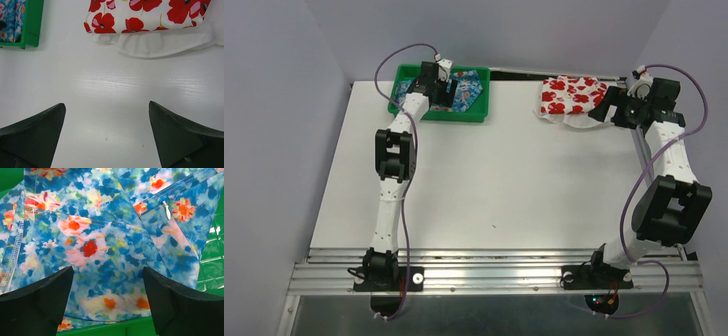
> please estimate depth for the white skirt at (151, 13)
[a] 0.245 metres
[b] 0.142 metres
[a] 0.245 metres
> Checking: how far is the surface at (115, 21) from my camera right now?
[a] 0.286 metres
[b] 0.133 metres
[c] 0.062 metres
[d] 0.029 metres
[a] 0.286 metres
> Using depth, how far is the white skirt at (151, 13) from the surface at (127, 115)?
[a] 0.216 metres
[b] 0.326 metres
[a] 0.216 metres
